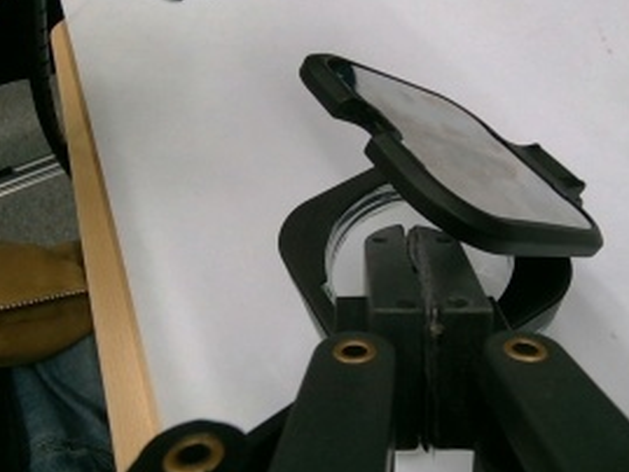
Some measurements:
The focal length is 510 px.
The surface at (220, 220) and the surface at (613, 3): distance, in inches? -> 11.9
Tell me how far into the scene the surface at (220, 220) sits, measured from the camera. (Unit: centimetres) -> 27.9
